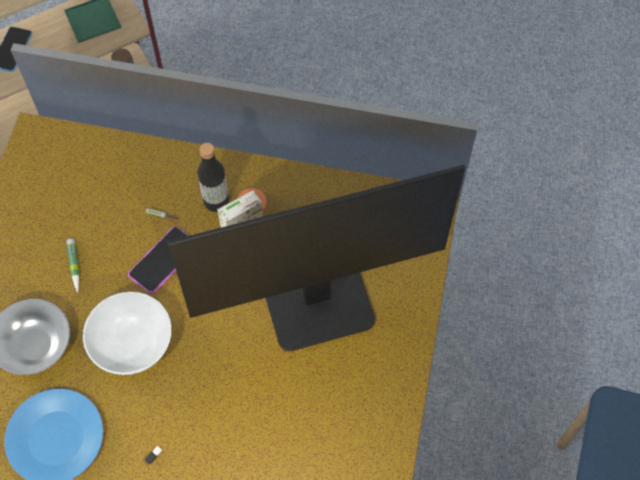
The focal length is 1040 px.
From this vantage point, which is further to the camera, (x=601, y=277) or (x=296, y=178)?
(x=601, y=277)

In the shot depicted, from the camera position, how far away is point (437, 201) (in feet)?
6.532

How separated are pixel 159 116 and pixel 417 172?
654 mm

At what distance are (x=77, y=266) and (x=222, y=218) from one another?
370 mm

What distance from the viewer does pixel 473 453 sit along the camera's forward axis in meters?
2.919

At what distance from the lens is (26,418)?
2.173 meters

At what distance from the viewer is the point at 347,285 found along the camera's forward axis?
2311mm

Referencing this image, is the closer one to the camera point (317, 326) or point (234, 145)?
point (317, 326)

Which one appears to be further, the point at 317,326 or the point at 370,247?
the point at 317,326

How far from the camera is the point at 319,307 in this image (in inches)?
90.04

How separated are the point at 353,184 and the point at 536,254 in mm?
976

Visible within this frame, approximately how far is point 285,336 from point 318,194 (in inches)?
14.41

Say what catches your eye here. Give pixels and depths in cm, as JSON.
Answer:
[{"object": "bowl", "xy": [127, 333], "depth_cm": 226.5}, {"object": "phone", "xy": [156, 263], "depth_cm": 233.6}]

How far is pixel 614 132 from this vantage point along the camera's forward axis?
3393 millimetres

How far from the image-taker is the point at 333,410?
2193 mm

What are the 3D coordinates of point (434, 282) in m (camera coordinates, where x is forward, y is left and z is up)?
(2.325, -0.257, -0.095)

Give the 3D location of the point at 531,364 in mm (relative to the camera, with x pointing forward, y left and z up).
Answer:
(3036, -620, -365)

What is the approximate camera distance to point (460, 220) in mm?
3247
